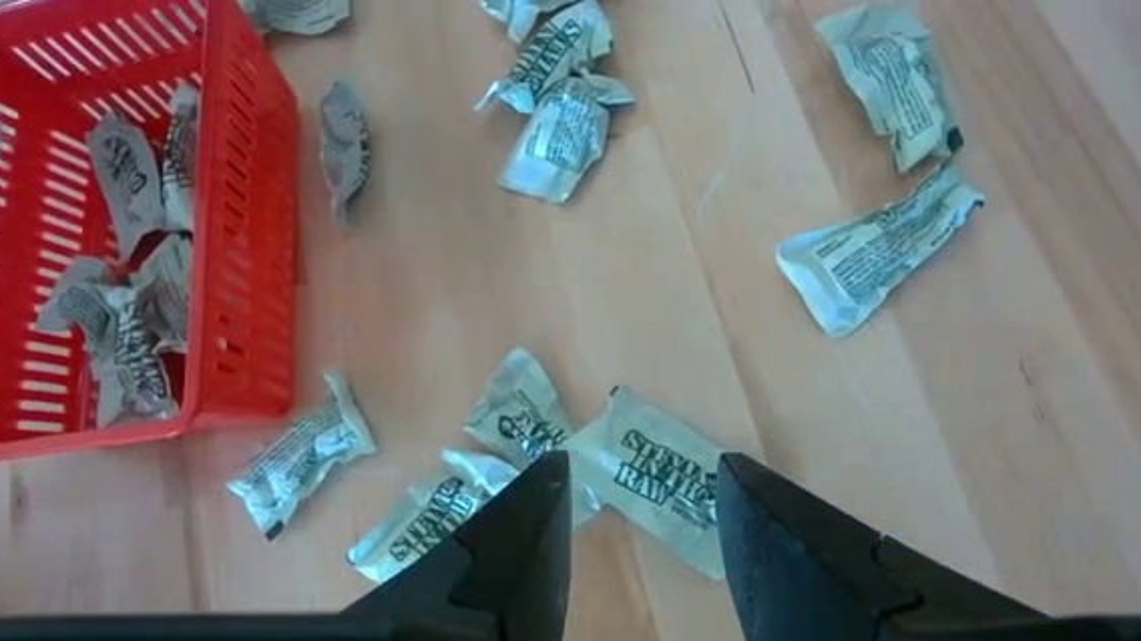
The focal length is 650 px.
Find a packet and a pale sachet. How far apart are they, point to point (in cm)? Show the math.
Packet: pixel (846, 262), depth ~ 18.2 cm
Pale sachet: pixel (645, 461), depth ~ 18.0 cm
Offset in the image plane ~ 7.9 cm
Depth offset = 18.2 - 18.0 = 0.2 cm
Distance = sqrt(offset in the image plane**2 + depth offset**2) = sqrt(7.9**2 + 0.2**2) = 7.9 cm
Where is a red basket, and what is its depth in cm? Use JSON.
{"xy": [79, 59], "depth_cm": 22.4}
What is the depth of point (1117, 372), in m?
0.169
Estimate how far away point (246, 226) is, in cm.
19.5
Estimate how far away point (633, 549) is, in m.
0.185
